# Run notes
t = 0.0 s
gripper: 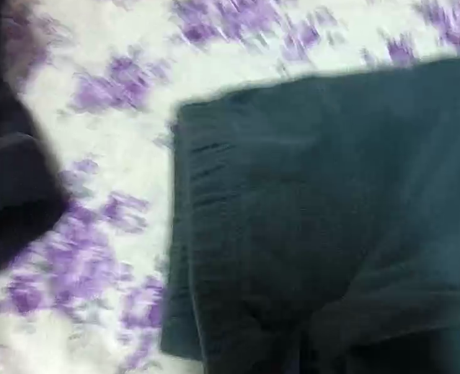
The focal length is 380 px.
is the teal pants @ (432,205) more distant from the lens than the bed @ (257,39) Nope
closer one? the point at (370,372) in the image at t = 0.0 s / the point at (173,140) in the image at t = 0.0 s The point at (370,372) in the image at t = 0.0 s
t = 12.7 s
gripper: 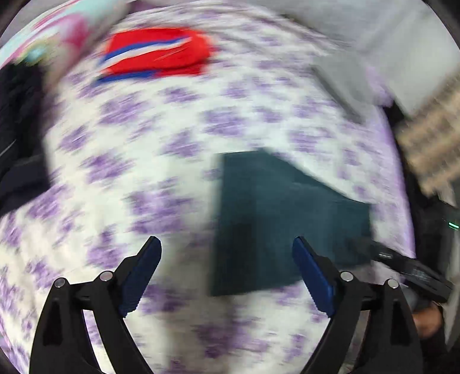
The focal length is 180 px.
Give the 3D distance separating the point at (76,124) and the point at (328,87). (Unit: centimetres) Around 71.5 centimetres
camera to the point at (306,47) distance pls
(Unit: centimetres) Around 48.1 centimetres
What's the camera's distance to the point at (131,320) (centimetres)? Around 15.9 centimetres
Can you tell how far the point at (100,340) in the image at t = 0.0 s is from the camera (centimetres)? Around 12.6 centimetres
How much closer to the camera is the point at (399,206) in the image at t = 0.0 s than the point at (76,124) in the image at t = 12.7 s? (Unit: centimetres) 7.7 centimetres
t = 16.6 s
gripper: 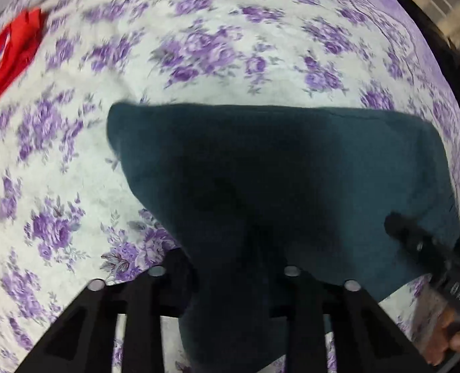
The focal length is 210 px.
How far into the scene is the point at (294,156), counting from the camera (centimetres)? Around 14.6 centimetres
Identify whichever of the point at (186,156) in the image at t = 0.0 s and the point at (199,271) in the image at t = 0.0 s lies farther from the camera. The point at (186,156) in the image at t = 0.0 s
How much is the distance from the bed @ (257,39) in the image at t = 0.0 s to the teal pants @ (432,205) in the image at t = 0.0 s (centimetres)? Around 11.8 centimetres
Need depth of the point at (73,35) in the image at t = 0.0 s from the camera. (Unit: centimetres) Around 19.6 centimetres
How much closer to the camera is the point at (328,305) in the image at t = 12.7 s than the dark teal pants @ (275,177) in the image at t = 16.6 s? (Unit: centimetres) 8.0 centimetres
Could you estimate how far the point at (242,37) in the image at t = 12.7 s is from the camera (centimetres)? Around 43.0 centimetres
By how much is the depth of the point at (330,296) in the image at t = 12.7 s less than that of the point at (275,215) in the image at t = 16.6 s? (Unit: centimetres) 7.7 centimetres
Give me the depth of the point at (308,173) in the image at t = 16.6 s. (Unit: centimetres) Around 14.6 centimetres
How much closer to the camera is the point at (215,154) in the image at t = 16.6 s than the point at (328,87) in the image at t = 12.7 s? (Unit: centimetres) 36.5 centimetres
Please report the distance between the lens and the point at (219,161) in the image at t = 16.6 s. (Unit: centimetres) Around 14.0 centimetres
